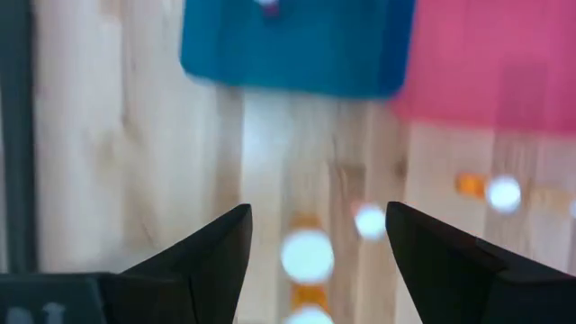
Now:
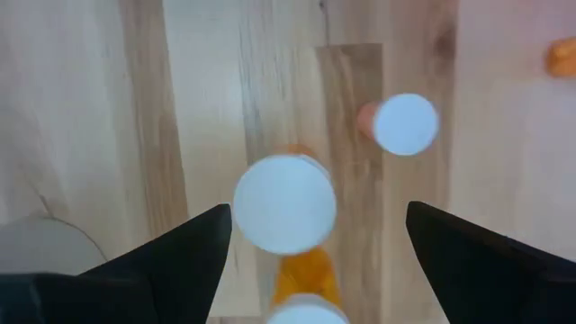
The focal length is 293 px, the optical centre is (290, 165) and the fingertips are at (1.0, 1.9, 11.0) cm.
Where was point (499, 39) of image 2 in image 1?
[430, 168]
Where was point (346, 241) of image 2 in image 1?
[336, 280]
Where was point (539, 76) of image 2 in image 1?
[452, 191]
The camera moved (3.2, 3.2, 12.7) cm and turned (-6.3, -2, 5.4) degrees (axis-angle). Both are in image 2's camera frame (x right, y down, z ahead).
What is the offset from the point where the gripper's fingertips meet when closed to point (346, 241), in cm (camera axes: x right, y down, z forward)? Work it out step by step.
Match in image 1: (336, 280)
Lens distortion: small
Corrected for the turn = (336, 280) rotated by (6.3, 2, -5.4) degrees = (354, 240)
Disparity in x = 354 - 346 = 8 px, too small to triangulate
Depth: about 19.7 cm
Right of the camera = (x - centre x) * depth / focal length = (346 - 290) * 19.7 / 293 = 3.8 cm
Down from the camera = (y - centre y) * depth / focal length = (241 - 165) * 19.7 / 293 = 5.1 cm
From the fingertips = (right, down, depth) - fingertips = (3.8, 5.1, 19.7) - (1.0, 1.9, 11.0) = (2.8, 3.2, 8.7) cm
Between the fingers? no
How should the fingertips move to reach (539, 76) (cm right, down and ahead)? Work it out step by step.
Match in image 1: (452, 191)
Lens distortion: small
Corrected for the turn = (452, 191) rotated by (6.3, 2, -5.4) degrees = (466, 143)
Disparity in x = 466 - 539 = -73 px
Pixels from centre = 466 - 290 = 176 px
Depth = (focal length * move right - pixels from centre * move ahead) / disparity = (293 * 3.2 - 176 * 12.7) / (-73) = (937.6 - 2235.2) / (-73) = -1297.6 / (-73) = 17.8 cm
Right of the camera: about 15.4 cm
Down from the camera: about -5.5 cm
From the fingertips = (right, down, depth) - fingertips = (15.4, -5.5, 17.8) - (1.0, 1.9, 11.0) = (14.4, -7.4, 6.8) cm
Between the fingers? no
